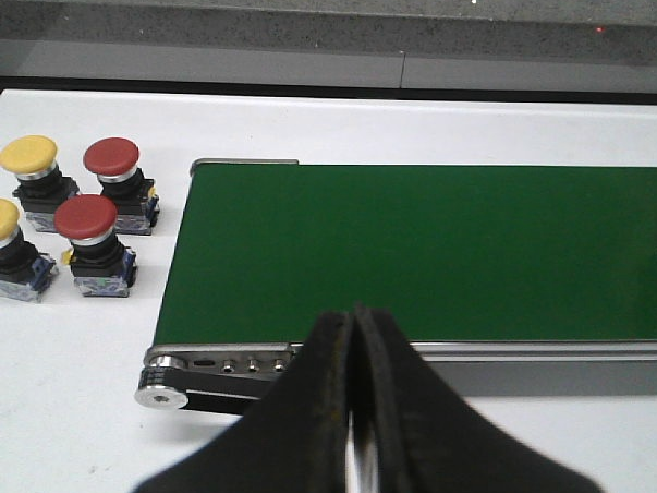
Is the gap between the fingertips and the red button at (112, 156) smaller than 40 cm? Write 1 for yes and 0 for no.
1
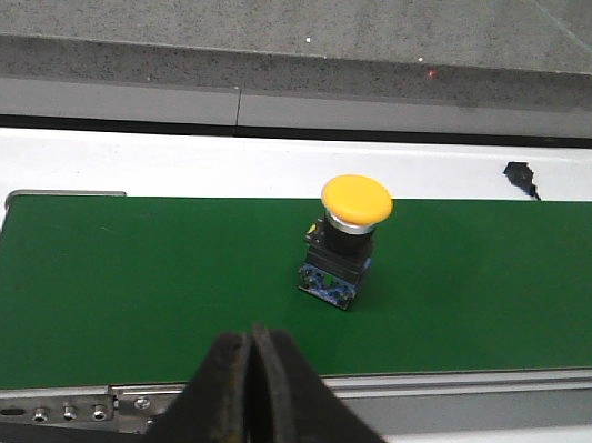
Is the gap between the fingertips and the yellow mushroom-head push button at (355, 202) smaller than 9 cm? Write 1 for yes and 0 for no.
0
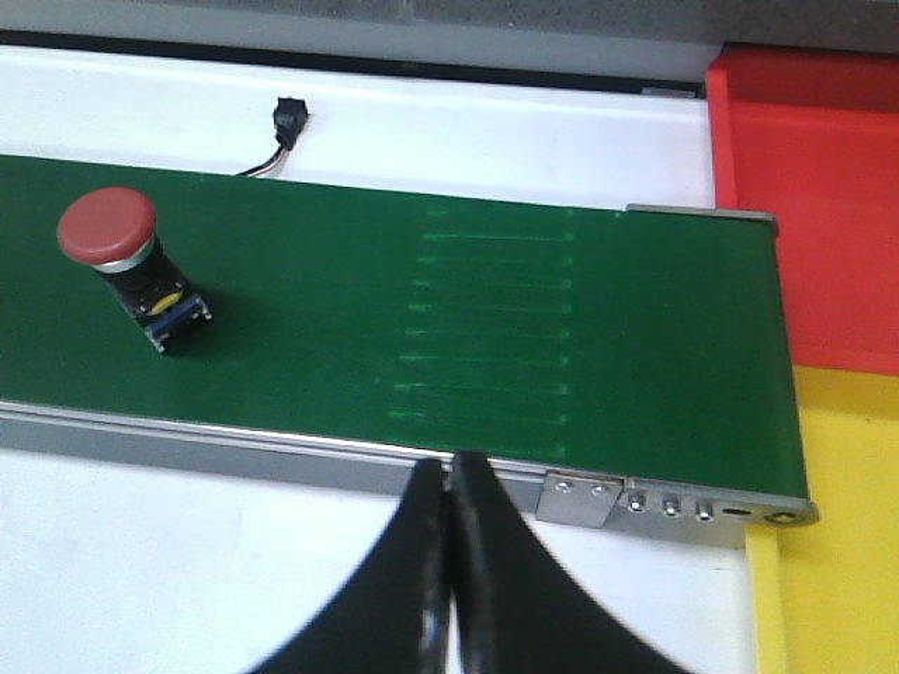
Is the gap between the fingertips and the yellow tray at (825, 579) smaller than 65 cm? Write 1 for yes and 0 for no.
1
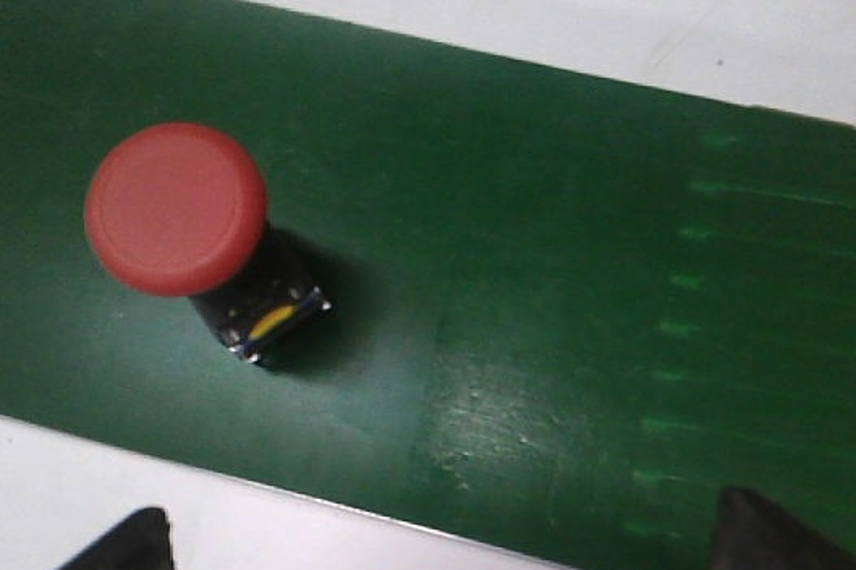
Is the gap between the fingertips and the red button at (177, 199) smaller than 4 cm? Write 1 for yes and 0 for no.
0
